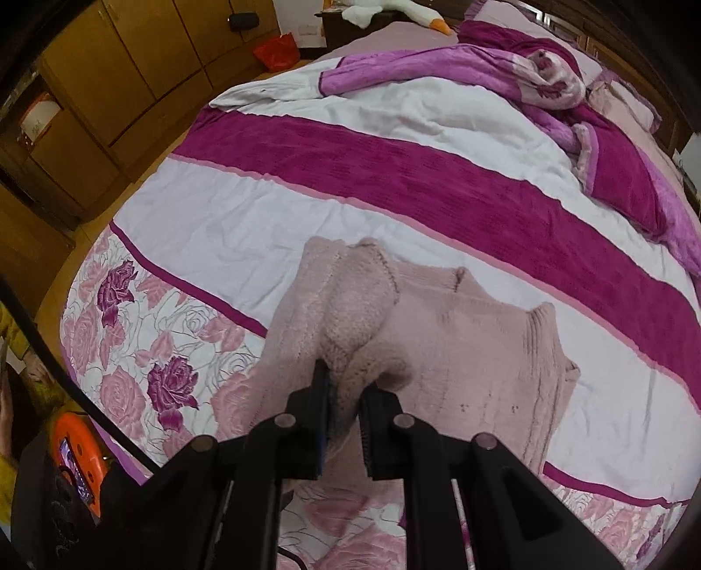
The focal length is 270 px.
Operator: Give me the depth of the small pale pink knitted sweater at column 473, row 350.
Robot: 24.5 centimetres
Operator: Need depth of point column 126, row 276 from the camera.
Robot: 34.7 centimetres
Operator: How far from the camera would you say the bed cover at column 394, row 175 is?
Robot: 35.4 centimetres
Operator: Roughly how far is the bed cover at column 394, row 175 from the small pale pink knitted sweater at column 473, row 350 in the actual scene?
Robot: 26.2 centimetres
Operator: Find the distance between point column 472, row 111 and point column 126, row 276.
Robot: 65.2 centimetres
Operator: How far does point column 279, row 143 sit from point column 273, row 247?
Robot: 23.0 centimetres
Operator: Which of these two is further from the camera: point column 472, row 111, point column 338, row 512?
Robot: point column 472, row 111
